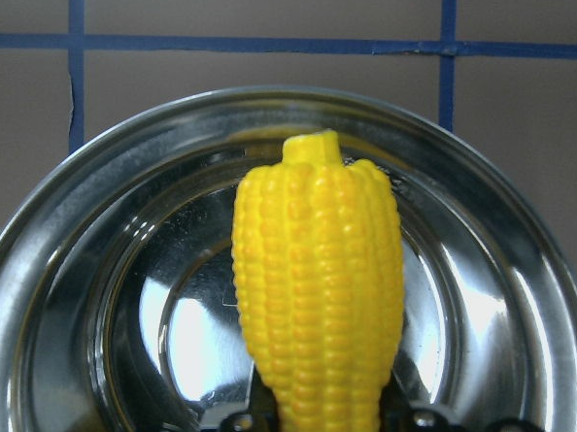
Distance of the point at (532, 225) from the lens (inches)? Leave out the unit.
6.6
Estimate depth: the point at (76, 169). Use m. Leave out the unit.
0.165
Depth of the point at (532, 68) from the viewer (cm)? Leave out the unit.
30.1
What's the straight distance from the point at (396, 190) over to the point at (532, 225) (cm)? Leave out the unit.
5.3
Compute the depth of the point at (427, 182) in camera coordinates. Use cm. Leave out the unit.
18.4
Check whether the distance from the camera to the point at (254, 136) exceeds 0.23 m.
nope
